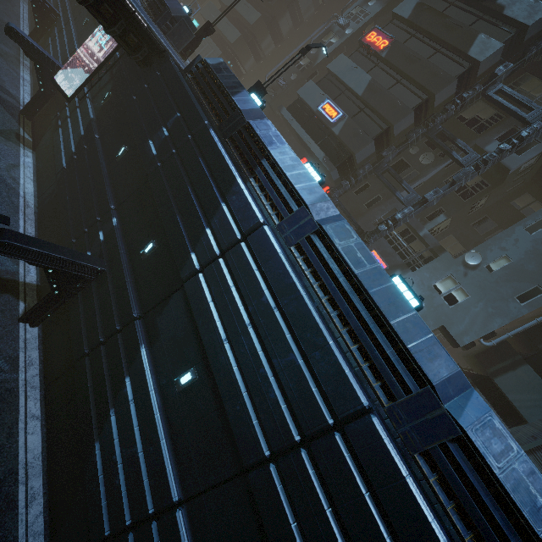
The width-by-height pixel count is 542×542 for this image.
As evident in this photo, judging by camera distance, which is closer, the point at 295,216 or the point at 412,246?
the point at 295,216

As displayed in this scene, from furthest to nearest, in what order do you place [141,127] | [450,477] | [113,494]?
1. [141,127]
2. [113,494]
3. [450,477]

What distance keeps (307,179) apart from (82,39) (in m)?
25.2

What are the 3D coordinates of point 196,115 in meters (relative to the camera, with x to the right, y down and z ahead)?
(-3.26, -6.83, 11.91)

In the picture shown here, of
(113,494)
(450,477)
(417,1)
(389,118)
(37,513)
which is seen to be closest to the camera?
(450,477)

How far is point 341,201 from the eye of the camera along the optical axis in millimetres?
21750

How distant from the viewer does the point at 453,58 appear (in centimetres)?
1806

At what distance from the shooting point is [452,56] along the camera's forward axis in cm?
1823

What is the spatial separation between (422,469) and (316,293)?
478cm

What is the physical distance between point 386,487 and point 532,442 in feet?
40.9

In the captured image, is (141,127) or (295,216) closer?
(295,216)

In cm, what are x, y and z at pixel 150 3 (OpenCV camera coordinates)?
(-842, -1864, 1891)

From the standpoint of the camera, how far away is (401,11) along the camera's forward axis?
2059 centimetres

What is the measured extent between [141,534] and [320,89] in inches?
1080

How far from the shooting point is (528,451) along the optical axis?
12555mm

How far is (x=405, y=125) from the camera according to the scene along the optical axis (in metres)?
18.7

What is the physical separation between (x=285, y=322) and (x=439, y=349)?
12.8 feet

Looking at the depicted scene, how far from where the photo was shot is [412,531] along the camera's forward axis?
525 centimetres

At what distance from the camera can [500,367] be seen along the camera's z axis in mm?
16047

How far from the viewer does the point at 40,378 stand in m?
11.7

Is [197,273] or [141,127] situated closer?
[197,273]

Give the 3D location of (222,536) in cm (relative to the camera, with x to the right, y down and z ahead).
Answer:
(-124, 677, 691)

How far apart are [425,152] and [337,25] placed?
1581 centimetres
